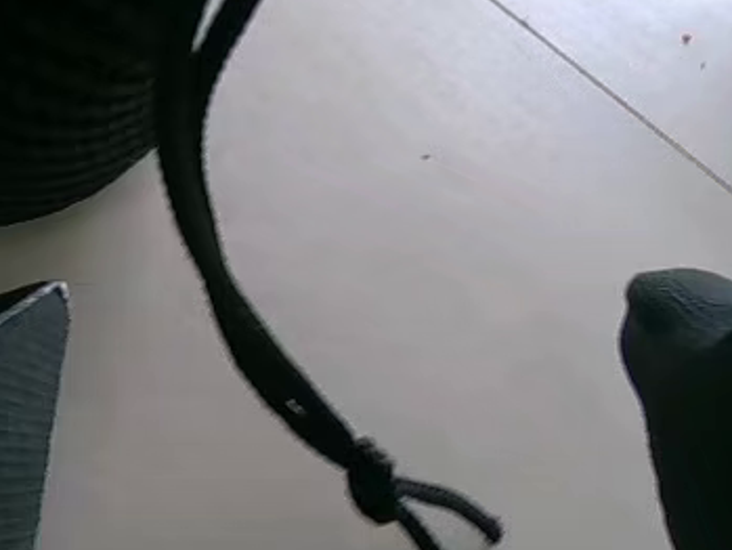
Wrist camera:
I need to know which of the spot at (185, 452) and the spot at (340, 240) is farther from the camera.
=> the spot at (340, 240)
Which of the two, the spot at (70, 330) or the spot at (403, 145), is further from the camera?
=> the spot at (403, 145)
What's the camera's distance to the spot at (49, 124)? Roughly is fine.
=> around 98 mm
Is the separation between the spot at (594, 28) and the camera under 110 mm? (Y/N)
=> N
Q: distance between the spot at (340, 240) and the spot at (403, 145)? Roughly is fine.
=> around 32 mm
What distance separates the spot at (70, 330) from the spot at (689, 339)? Roughly is fine.
=> around 70 mm
What's the camera depth reading for the spot at (689, 339)? Roughly is fine.
=> around 83 mm
Report the point-to-point distance between the spot at (185, 452) and the spot at (49, 124). Roughly is fine.
=> around 43 mm
